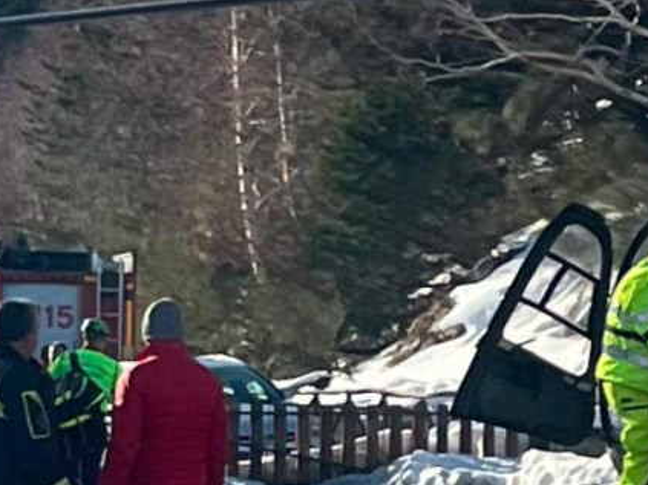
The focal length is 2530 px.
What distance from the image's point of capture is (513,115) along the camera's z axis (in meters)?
36.9

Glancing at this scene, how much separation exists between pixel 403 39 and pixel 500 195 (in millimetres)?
3523

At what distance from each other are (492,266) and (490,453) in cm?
1624

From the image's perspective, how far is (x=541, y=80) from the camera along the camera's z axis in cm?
3667

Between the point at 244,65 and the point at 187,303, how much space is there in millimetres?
4230

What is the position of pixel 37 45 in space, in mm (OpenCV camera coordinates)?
(-6379, -4402, 56649)

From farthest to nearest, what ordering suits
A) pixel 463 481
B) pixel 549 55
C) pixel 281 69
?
pixel 281 69
pixel 549 55
pixel 463 481

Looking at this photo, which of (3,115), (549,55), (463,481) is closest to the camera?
(463,481)

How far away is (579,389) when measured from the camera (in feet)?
41.7

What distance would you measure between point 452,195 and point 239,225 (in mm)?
5996

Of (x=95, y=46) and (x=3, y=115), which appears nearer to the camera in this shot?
(x=95, y=46)

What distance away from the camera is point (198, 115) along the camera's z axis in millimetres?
44239

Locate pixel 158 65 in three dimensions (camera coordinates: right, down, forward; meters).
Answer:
(-2.90, -3.12, 44.53)

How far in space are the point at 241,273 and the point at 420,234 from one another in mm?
5153

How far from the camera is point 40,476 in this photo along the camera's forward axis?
1089cm

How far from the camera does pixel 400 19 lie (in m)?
36.5

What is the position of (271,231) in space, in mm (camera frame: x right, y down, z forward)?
(-859, -177, 41783)

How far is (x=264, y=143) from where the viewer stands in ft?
143

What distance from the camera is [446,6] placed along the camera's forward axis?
34.7 meters

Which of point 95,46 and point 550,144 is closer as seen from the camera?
point 550,144

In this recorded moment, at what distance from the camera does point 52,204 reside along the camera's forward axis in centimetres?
4964

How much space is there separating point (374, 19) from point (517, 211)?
4.05m

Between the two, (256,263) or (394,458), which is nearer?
(394,458)
